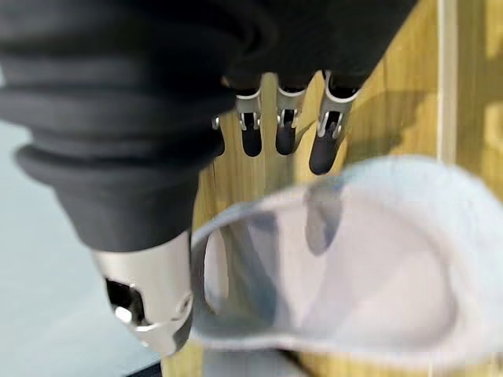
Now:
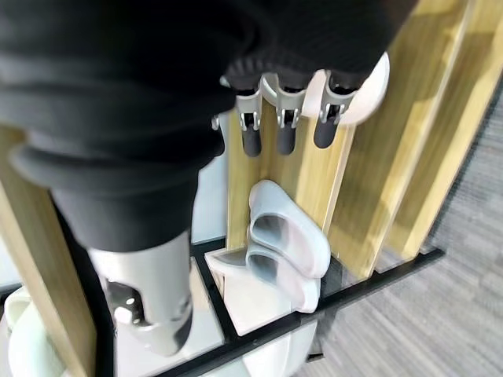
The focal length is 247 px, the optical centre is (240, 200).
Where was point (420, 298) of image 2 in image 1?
out of view
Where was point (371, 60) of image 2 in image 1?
on the gripper
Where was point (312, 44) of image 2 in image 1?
on the gripper
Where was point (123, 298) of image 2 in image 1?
on the gripper
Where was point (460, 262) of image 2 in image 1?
out of view
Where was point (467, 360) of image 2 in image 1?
out of view
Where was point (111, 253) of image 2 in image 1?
on the gripper
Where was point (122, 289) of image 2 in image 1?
on the gripper
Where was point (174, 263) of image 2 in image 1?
on the gripper
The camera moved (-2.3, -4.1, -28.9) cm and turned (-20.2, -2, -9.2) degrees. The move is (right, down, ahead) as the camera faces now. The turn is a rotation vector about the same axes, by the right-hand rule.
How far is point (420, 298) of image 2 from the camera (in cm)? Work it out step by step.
Same point in image 1: out of view, so can't triangulate
Depth by eye ~ 72.9 cm
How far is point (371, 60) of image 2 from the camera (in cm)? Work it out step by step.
Same point in image 1: it moves with the camera, so can't triangulate
Depth by eye ~ 7.2 cm
